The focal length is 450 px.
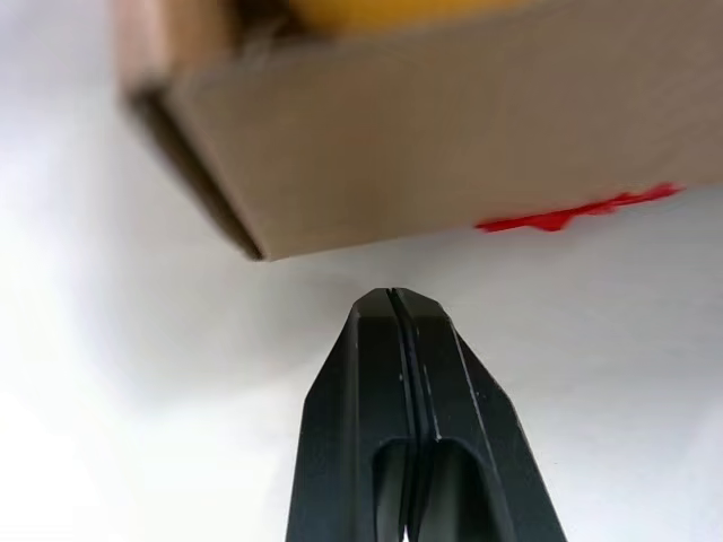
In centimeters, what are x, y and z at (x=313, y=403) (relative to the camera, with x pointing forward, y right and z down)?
(6.4, -0.7, 1.9)

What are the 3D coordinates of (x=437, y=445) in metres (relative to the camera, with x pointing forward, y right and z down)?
(0.058, 0.010, 0.023)

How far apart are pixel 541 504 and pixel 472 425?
0.012 metres

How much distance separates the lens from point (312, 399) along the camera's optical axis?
0.064 metres

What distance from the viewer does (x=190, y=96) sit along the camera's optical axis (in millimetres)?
66

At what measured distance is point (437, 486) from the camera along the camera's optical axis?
6.1cm

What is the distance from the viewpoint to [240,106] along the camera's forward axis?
0.068 m

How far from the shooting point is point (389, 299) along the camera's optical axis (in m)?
0.081

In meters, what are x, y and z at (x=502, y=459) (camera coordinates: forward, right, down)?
(0.057, 0.018, 0.024)

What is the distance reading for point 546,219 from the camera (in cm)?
11.4

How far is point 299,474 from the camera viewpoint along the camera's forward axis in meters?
0.056

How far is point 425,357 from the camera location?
0.068 metres

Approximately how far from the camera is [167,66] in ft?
0.230
